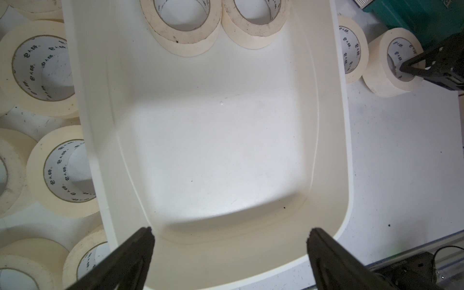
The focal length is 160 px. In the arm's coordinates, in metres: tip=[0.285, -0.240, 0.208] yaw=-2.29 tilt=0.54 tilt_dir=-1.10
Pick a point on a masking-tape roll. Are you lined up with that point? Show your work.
Masking-tape roll: pixel (55, 191)
Where the gripper would land: (207, 178)
Gap right in the image ≈ -0.203 m
Gap up in the image ≈ -0.005 m
Image right, in the arm's axes = (cos(yaw), sin(yaw)) = (cos(-2.29), sin(-2.29)) = (-0.659, -0.752)
Image up, in the arm's axes = (-sin(yaw), cos(yaw)) = (0.752, -0.659)
Move = gap right * image right + gap up * image up = -0.203 * (-0.659, -0.752) + (-0.005) * (0.752, -0.659) = (0.130, 0.156) m
Target = tip + move = (0.285, -0.240) + (0.130, 0.156) = (0.415, -0.084) m
Length of the move = sqrt(0.130^2 + 0.156^2) = 0.203 m
Lined up (within 0.02 m)? 0.203 >= 0.02, so no
